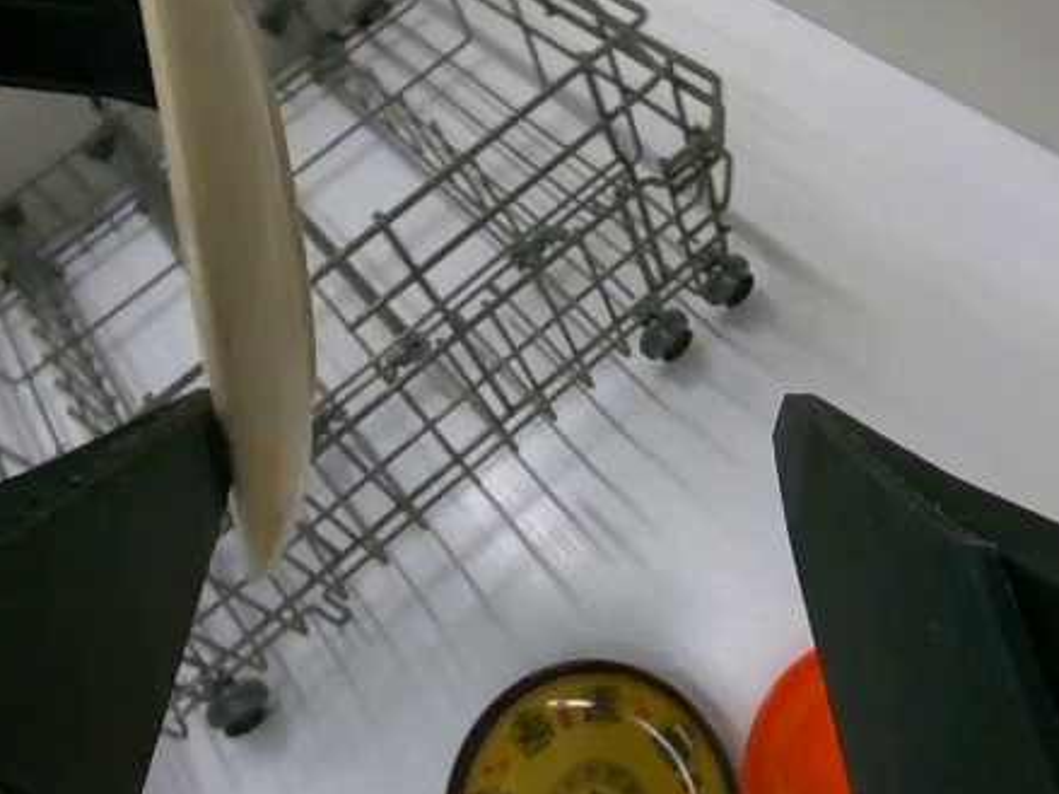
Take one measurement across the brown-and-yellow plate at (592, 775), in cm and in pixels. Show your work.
Physical size ≈ 14.3 cm
Edges: (454, 769), (732, 769)
Apparent size = 732 − 454 = 278 px
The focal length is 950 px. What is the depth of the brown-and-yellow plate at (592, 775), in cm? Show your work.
Depth = focal length × physical size ÷ apparent size = 950 × 14.3 ÷ 278 = 48.9 cm
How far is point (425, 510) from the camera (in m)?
0.588
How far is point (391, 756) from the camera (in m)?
0.517
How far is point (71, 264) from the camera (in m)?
0.794
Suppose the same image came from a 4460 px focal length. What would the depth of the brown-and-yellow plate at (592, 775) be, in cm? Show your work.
Depth = focal length × physical size ÷ apparent size = 4460 × 14.3 ÷ 278 = 229.4 cm
